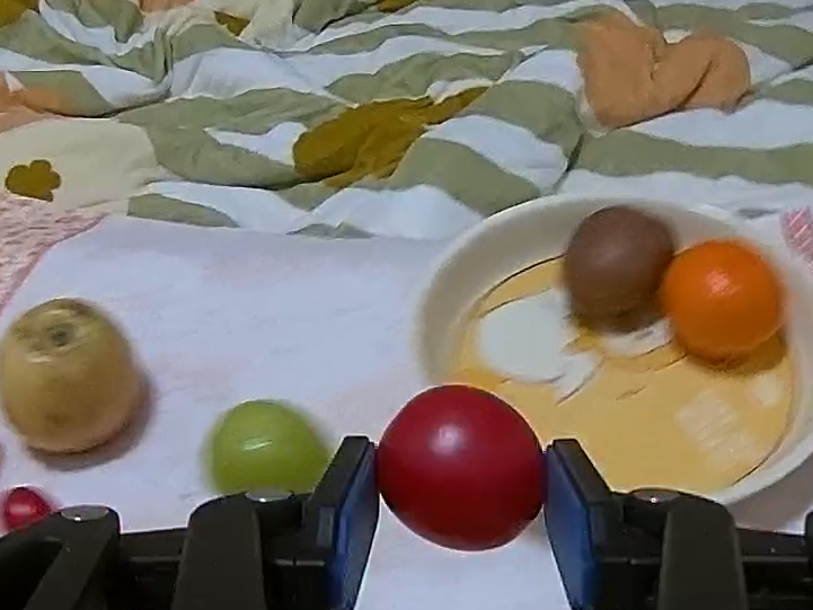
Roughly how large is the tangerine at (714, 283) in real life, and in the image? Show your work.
Actual size ≈ 5.5 cm
Edge pixels: (695, 245), (749, 353)
Size in the image = √((749 - 695)² + (353 - 245)²) = 121 px
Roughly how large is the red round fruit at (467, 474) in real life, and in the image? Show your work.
Actual size ≈ 2.9 cm
Edge pixels: (401, 408), (523, 529)
Size in the image = √((523 - 401)² + (529 - 408)²) = 172 px
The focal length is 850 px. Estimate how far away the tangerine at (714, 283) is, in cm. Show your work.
Depth = focal length × actual size / size in the image = 850 × 5.5 / 121 = 38.6 cm
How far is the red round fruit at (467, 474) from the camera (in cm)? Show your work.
Depth = focal length × actual size / size in the image = 850 × 2.9 / 172 = 14.3 cm
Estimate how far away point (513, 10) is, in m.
1.12
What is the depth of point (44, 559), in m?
0.08
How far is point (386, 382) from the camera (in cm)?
39.0
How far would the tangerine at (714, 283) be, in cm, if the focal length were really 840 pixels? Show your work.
Depth = focal length × actual size / size in the image = 840 × 5.5 / 121 = 38.2 cm
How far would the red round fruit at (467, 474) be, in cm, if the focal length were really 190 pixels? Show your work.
Depth = focal length × actual size / size in the image = 190 × 2.9 / 172 = 3.2 cm
